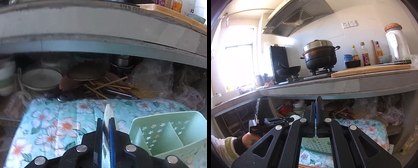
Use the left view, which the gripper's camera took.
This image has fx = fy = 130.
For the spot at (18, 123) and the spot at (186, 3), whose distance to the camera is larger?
That would be the spot at (186, 3).

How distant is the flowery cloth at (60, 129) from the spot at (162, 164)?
Looks like 275 millimeters.

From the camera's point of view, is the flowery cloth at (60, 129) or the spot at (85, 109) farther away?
Looks like the spot at (85, 109).

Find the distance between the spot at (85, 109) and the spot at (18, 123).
Roughly 320 millimeters.

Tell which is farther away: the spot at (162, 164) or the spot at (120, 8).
Probably the spot at (120, 8).

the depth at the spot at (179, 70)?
About 632 millimeters.

